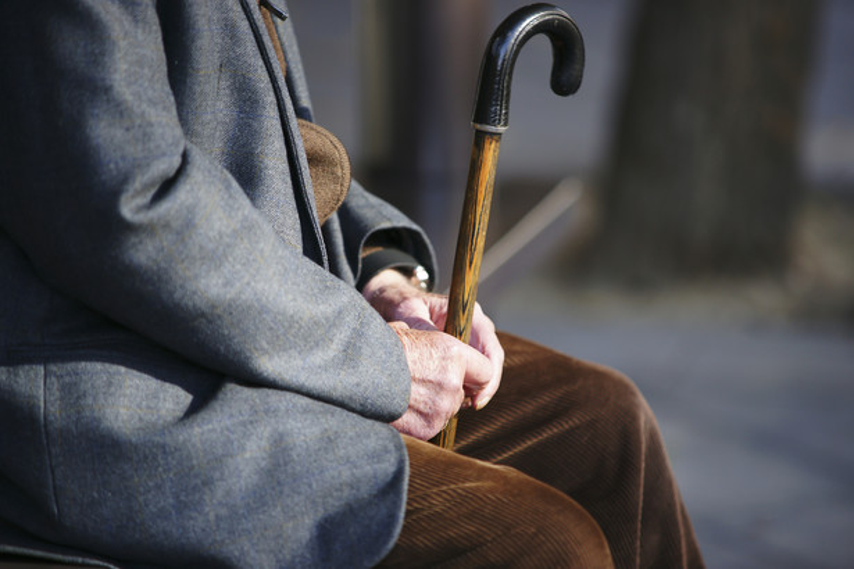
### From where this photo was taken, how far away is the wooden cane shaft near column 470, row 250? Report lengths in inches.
The wooden cane shaft near column 470, row 250 sits about 45.2 in away.

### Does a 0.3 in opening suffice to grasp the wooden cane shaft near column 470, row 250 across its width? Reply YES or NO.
NO

